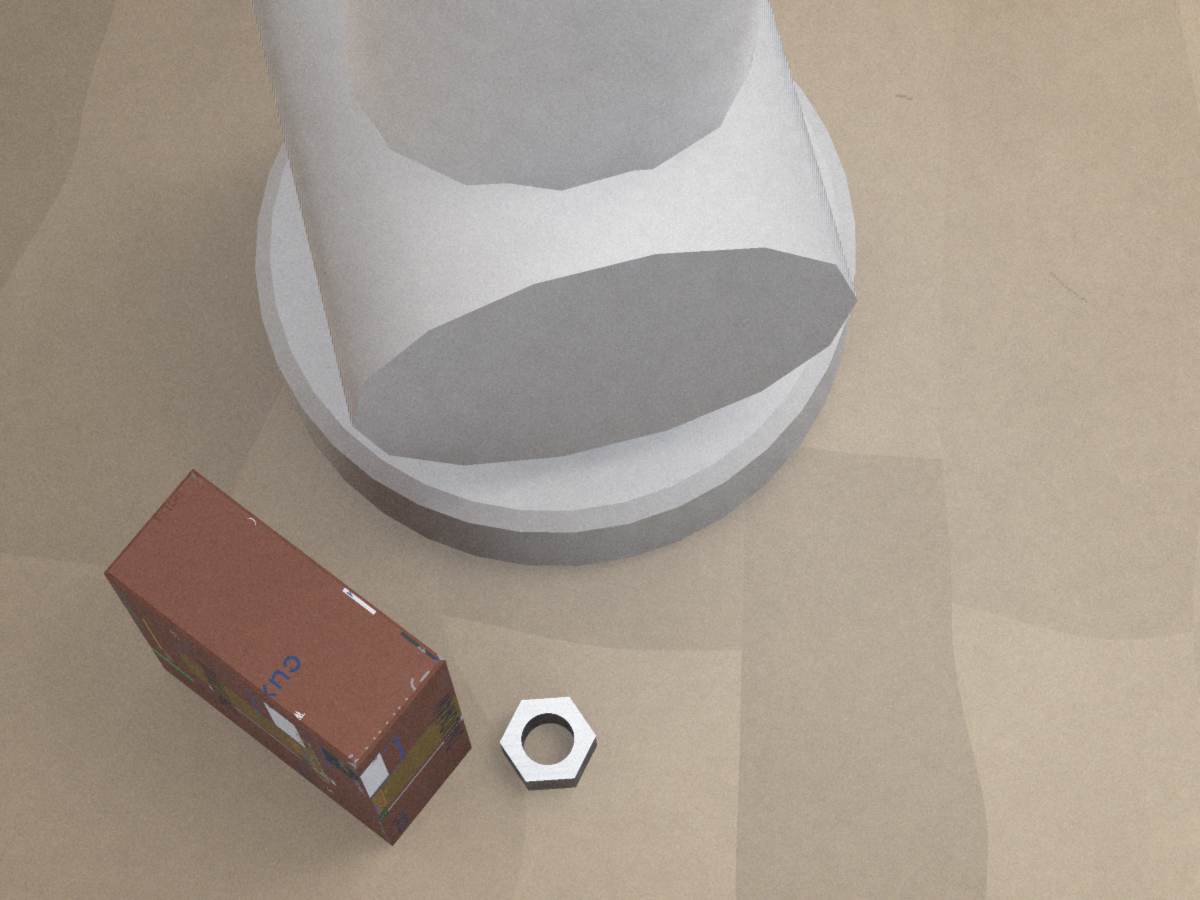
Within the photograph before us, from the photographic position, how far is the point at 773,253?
24.64 inches

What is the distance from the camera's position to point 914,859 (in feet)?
2.401

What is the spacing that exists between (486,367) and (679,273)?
0.048 meters

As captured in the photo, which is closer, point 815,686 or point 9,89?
point 815,686

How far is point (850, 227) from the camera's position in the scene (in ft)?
2.452

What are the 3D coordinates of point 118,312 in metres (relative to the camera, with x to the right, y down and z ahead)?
(-0.119, -0.034, 0.781)

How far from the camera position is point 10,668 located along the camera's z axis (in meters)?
0.753

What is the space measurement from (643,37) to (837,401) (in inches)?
8.66

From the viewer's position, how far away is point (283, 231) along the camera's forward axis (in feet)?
2.456

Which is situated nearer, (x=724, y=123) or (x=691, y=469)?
(x=724, y=123)

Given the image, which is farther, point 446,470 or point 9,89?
point 9,89

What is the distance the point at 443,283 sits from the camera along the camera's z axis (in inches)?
24.39

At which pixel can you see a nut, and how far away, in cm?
(544, 715), 73.7 cm

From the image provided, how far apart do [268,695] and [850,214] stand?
187mm

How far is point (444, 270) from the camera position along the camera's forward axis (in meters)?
0.620

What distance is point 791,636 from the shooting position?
0.749 m

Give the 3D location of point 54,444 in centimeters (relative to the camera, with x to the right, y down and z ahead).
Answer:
(-13.2, -0.1, 77.0)

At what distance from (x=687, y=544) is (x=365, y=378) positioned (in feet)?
0.472
